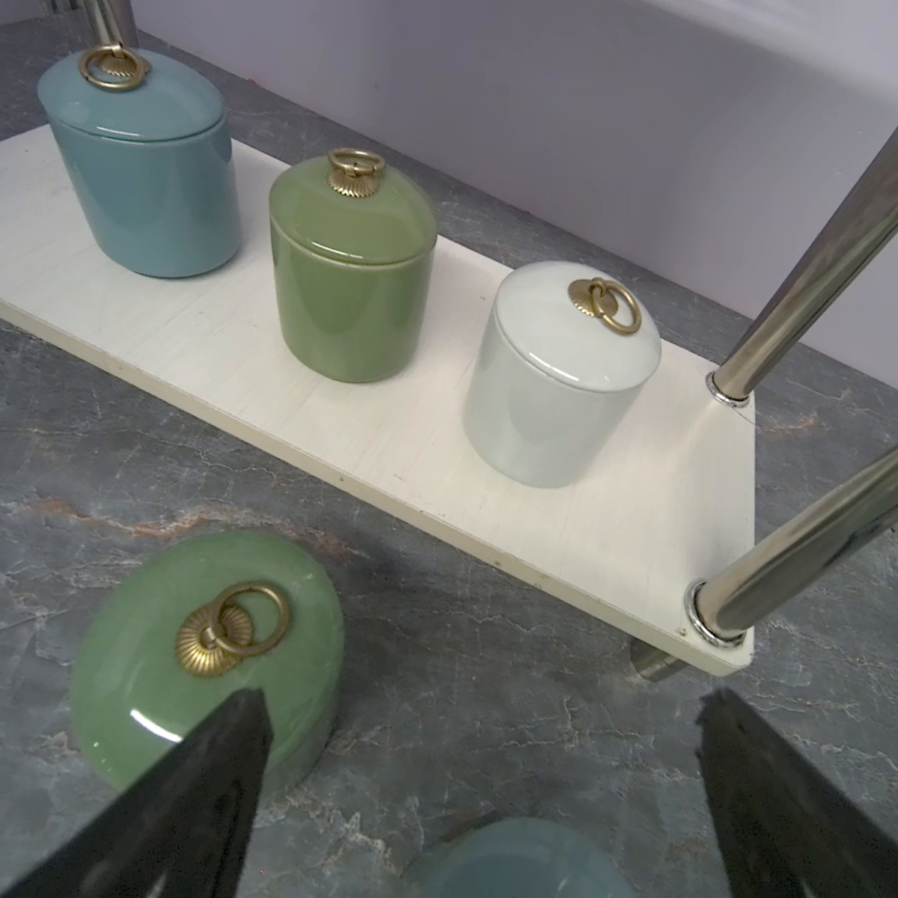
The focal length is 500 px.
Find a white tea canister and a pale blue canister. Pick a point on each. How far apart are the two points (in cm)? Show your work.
White tea canister: at (571, 350), depth ≈ 19.9 cm
Pale blue canister: at (132, 107), depth ≈ 22.1 cm
Gap in the image plane ≈ 21.6 cm
Depth gap = 22.1 - 19.9 = 2.2 cm
Total distance = √(gap in the image plane² + depth gap²) = √(21.6² + 2.2²) = 21.7 cm
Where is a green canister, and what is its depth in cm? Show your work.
Position in the image: (351, 216)
Edge pixels: (275, 270), (432, 260)
Apparent span = √((432 - 275)² + (270 - 260)²) = 157 px
Actual span ≈ 7.1 cm
Distance from the camera = focal length · actual span / apparent span = 500 · 7.1 / 157 = 22.6 cm
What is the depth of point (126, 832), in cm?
6.2
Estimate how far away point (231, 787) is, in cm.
8.4
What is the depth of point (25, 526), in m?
0.253
